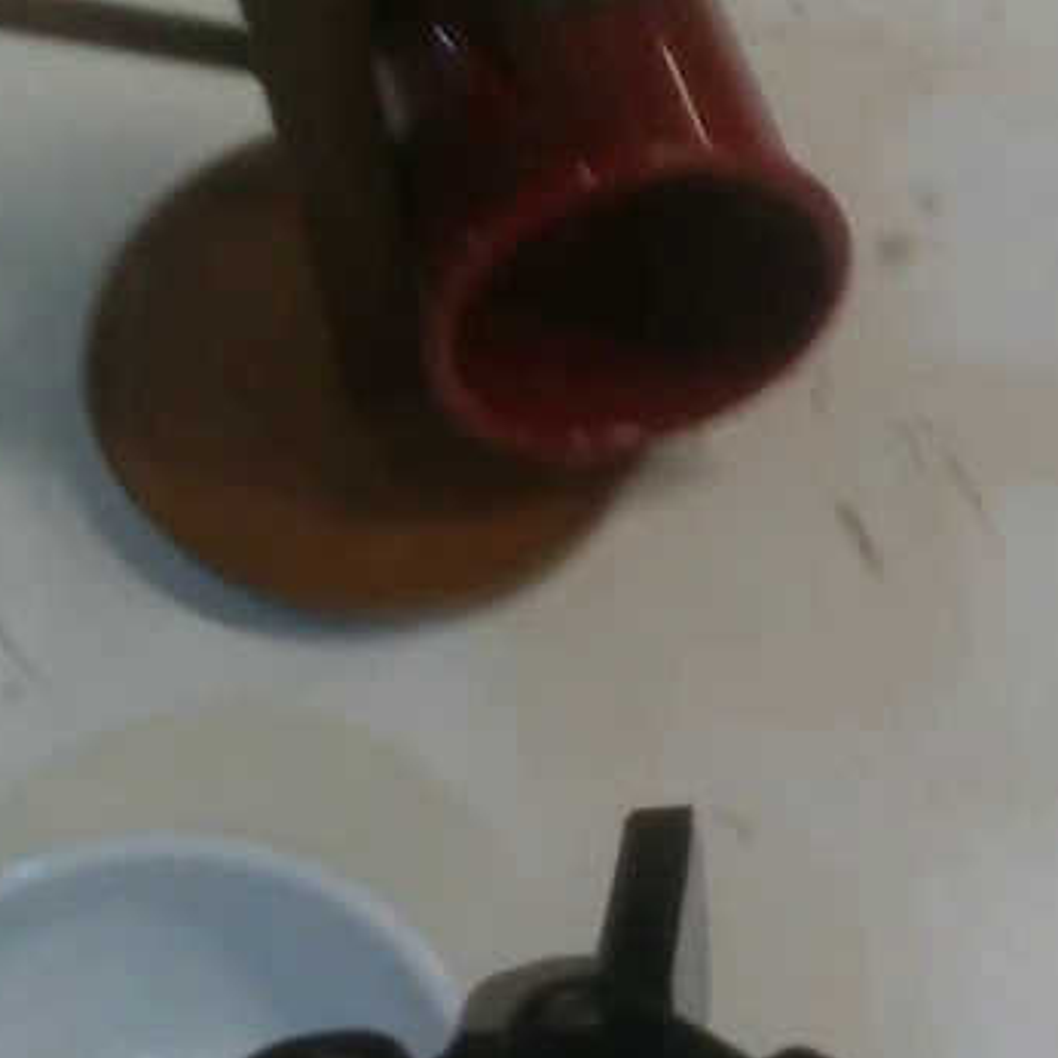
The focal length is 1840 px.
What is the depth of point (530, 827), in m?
0.45
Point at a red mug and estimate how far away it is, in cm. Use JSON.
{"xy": [628, 246], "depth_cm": 46.0}
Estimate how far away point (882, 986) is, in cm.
44.3
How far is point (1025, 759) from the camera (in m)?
0.47
